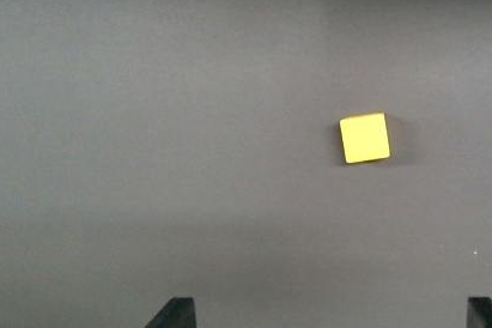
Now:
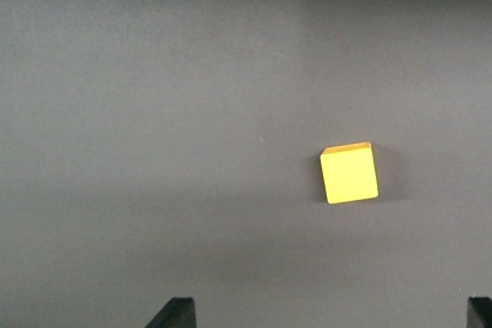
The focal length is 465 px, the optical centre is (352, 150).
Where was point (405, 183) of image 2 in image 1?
[413, 149]
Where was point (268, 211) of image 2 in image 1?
[293, 174]
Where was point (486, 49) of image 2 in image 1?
[485, 31]
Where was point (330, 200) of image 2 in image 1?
[349, 160]
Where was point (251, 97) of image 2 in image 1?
[280, 74]
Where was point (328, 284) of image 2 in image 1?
[345, 239]
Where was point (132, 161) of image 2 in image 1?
[177, 129]
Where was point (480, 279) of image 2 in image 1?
[481, 236]
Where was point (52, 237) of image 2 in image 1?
[106, 196]
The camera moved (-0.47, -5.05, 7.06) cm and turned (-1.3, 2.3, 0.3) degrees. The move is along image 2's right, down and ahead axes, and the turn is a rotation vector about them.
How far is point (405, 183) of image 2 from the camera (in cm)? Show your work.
Same point in image 1: (413, 149)
Lens distortion: small
With the camera's turn undone = (413, 149) rotated by (1.3, -2.3, -0.3) degrees = (394, 138)
Shift in y = 138 - 183 = -45 px
Pixels from centre = 138 - 150 = -12 px
Depth = (focal length · move down - pixels from centre · move ahead) / shift = (465 · (-5.05) - (-12) · 7.06) / (-45) = (-2348.25 - (-84.72)) / (-45) = -2263.53 / (-45) = 50.3 cm
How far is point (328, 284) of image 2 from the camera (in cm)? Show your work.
Same point in image 1: (345, 239)
Lens distortion: small
With the camera's turn undone = (345, 239) rotated by (1.3, -2.3, -0.3) degrees = (327, 228)
Shift in y = 228 - 284 = -56 px
Pixels from centre = 228 - 150 = 78 px
Depth = (focal length · move down - pixels from centre · move ahead) / shift = (465 · (-5.05) - 78 · 7.06) / (-56) = (-2348.25 - 550.68) / (-56) = -2898.93 / (-56) = 51.8 cm
